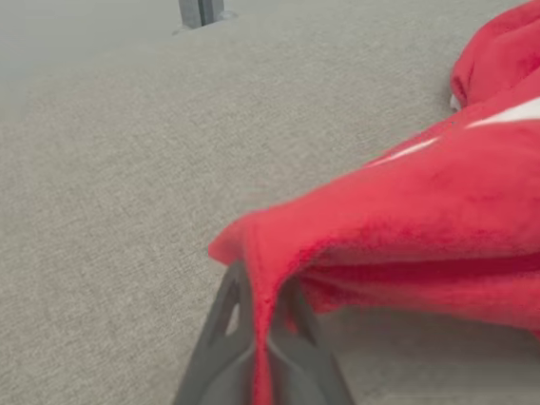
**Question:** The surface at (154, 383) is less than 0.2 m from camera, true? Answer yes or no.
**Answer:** Yes

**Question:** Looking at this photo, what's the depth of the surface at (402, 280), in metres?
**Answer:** Around 0.123 m

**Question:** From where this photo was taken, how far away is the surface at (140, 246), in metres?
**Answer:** Around 0.198 m

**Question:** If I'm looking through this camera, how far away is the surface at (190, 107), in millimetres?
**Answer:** Around 277 mm

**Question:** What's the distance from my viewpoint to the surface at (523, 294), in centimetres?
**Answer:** Around 12.6 cm

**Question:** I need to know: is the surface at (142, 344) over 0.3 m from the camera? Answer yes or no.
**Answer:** No

